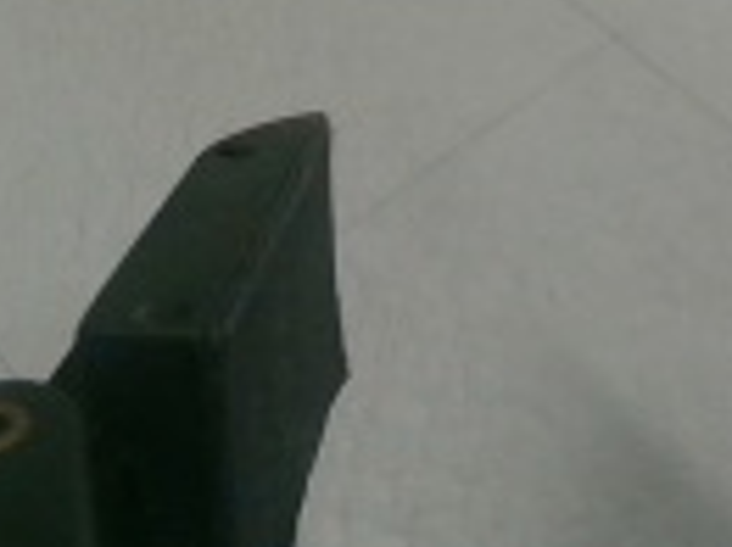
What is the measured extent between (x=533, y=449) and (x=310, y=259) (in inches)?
2.35

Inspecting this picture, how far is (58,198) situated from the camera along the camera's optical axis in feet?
0.55

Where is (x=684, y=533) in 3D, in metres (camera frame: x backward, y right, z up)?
(-0.137, 0.036, -0.029)

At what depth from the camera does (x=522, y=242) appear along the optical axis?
0.517ft

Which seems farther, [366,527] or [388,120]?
[388,120]

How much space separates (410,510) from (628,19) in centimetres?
8.0

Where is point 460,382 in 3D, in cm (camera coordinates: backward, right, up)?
(-14.8, 1.2, -1.3)

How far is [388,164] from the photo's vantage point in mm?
165

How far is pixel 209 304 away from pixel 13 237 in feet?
0.32

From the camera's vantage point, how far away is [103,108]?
17.3 centimetres

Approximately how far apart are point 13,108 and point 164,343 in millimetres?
112

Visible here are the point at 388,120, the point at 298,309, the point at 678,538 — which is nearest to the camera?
the point at 298,309

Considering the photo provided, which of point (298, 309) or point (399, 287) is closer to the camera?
point (298, 309)

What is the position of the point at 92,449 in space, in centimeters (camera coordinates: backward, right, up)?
(-7.3, -1.5, -1.0)

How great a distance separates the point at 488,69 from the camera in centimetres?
17.2

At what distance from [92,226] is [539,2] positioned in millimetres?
72

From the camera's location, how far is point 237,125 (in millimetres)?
170

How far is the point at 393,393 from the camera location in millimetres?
148

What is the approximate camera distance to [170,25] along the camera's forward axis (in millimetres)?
181

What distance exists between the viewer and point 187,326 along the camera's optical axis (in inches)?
2.86

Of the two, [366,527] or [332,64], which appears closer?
[366,527]

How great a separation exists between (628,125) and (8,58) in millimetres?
89

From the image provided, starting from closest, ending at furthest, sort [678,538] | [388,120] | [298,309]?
[298,309] < [678,538] < [388,120]
